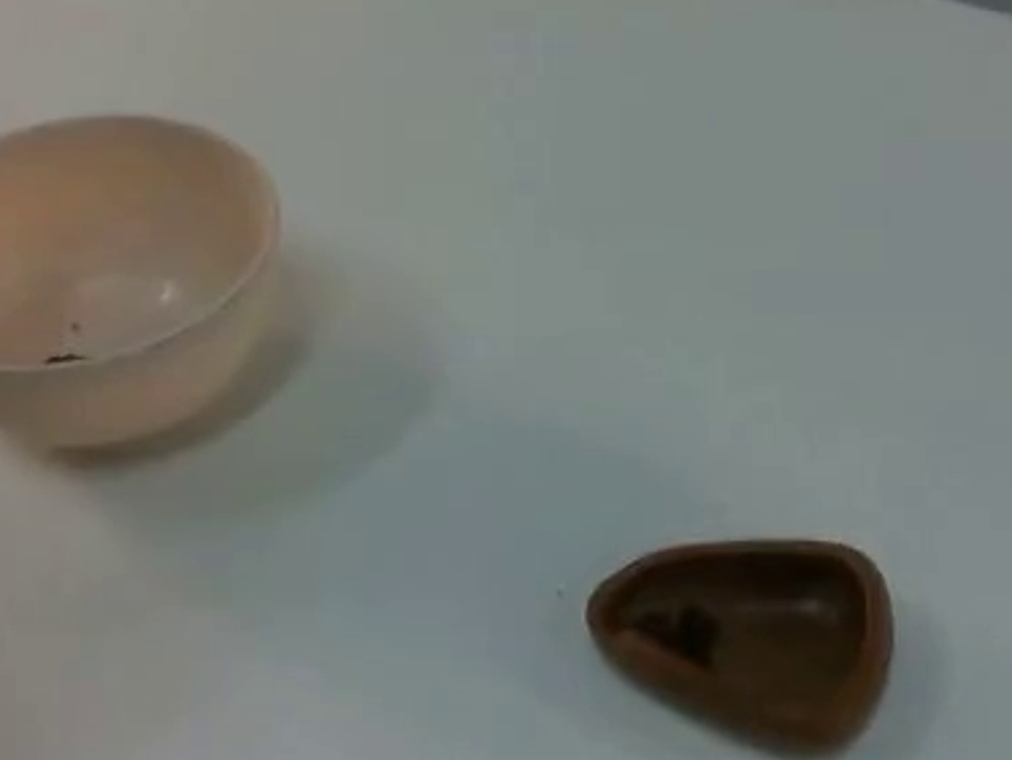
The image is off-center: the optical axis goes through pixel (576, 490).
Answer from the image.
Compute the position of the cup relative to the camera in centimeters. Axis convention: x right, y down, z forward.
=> (5.5, 4.8, 52.3)
